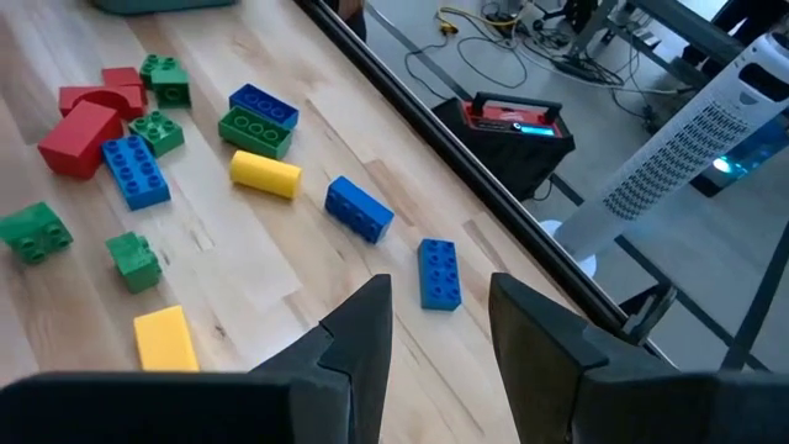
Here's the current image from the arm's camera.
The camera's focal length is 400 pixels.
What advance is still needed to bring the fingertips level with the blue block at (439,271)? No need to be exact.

9 inches

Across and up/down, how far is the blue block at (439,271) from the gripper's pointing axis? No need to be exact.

Right 1 inch, down 4 inches

